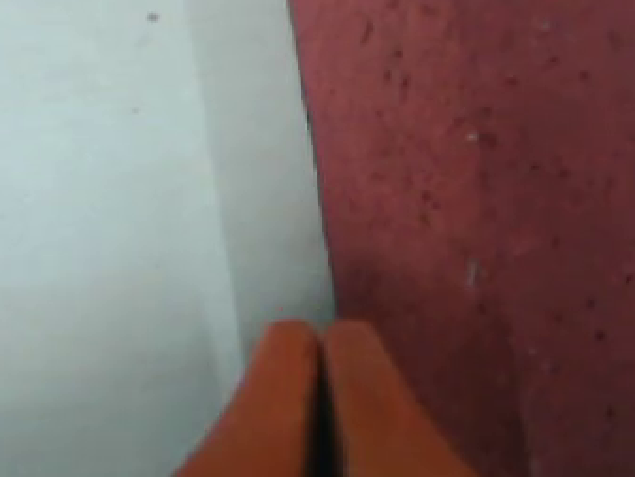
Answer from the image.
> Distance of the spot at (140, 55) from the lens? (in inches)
5.7 inches
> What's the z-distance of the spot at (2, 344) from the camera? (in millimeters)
137 millimeters
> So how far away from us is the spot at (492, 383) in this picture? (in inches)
4.6 inches
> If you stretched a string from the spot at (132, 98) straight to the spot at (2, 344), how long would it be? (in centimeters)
4.1 centimeters
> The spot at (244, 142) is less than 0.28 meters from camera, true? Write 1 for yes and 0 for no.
1
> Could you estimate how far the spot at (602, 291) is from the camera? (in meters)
0.119 meters
